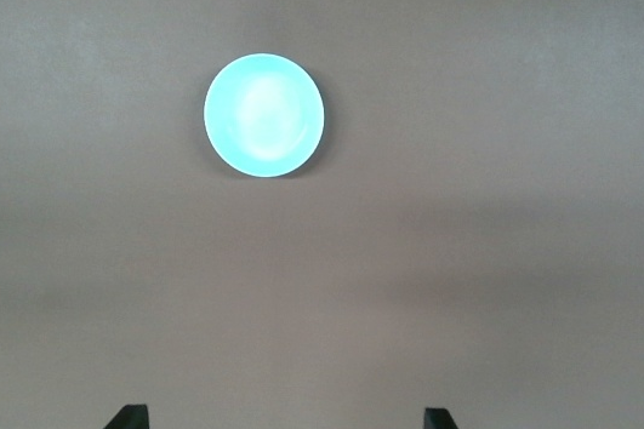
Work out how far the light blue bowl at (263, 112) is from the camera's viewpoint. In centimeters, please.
About 51 centimeters

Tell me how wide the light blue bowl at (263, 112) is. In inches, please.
About 5 inches

